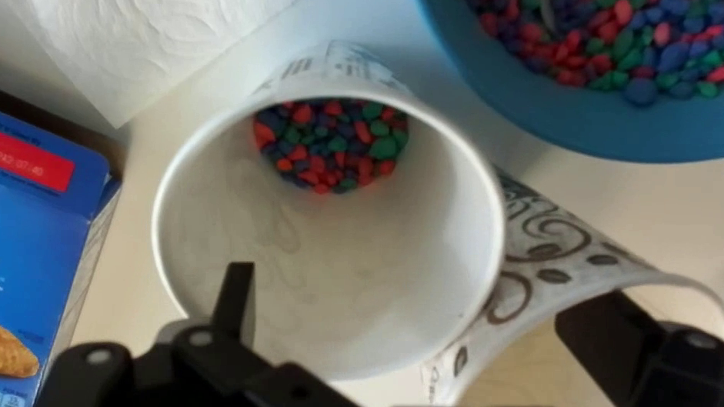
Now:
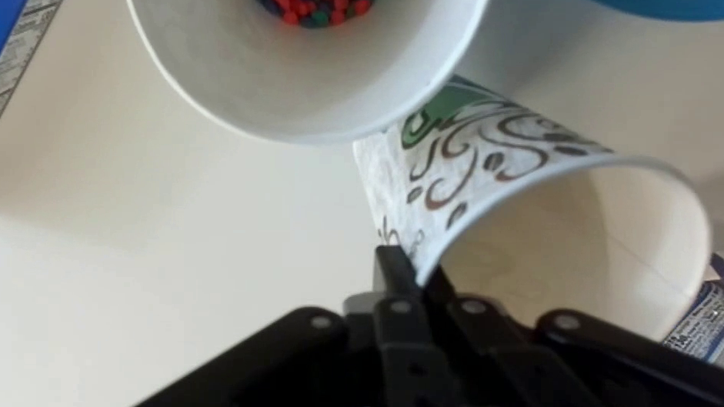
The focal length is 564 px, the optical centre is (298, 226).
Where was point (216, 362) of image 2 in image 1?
on the gripper
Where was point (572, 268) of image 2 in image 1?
out of view
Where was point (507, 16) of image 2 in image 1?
[532, 137]
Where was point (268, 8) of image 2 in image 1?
[299, 185]
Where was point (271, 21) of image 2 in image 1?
[304, 202]
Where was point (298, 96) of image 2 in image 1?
[342, 311]
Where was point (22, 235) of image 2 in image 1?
hidden
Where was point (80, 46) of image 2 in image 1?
[138, 239]
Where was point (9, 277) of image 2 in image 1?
out of view
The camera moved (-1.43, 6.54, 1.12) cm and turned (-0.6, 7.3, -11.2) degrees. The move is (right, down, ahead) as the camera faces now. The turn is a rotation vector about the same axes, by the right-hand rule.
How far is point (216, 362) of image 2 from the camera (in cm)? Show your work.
In image 1: it moves with the camera, so can't triangulate
Depth ≈ 10.6 cm
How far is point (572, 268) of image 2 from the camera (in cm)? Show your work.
In image 1: out of view, so can't triangulate
Depth ≈ 18.8 cm
